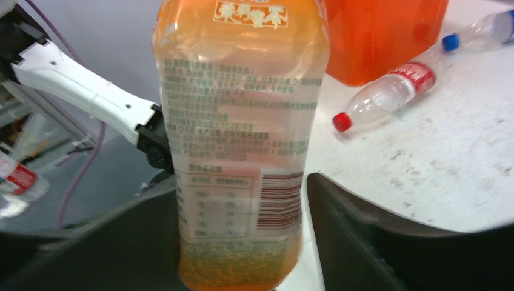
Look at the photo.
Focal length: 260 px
(1) Give me the range from the camera to the red cap at <341, 120>.
Solution: 45.0 cm
(2) I'm aiming for the red cap at <341, 120>: left or right from here?
Solution: right
